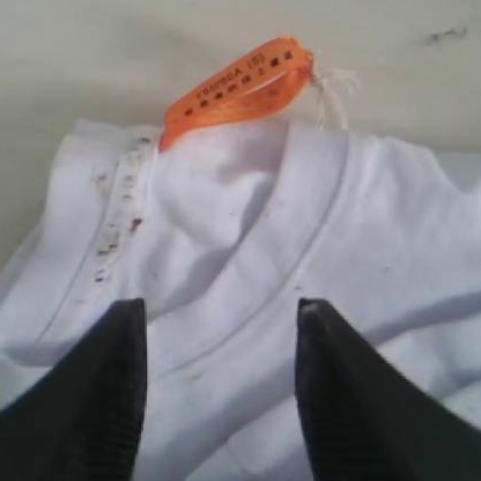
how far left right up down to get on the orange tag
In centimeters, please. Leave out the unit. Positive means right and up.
0.3, 4.4

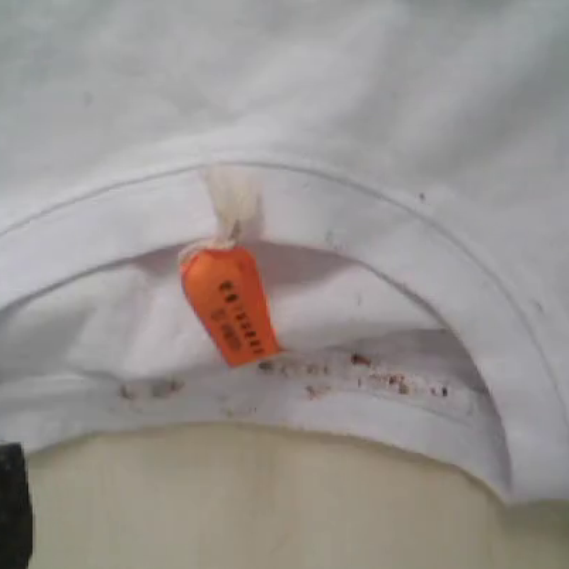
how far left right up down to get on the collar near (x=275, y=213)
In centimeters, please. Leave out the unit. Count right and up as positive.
-0.8, 2.9

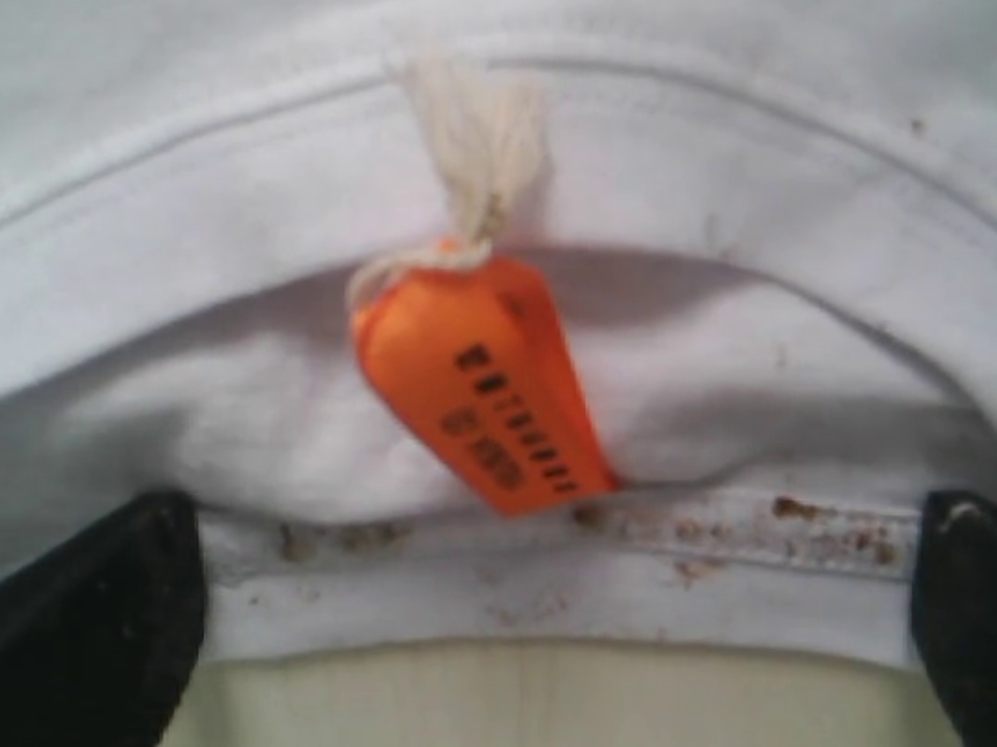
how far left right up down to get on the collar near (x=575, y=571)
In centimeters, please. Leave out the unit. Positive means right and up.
0.1, -0.5

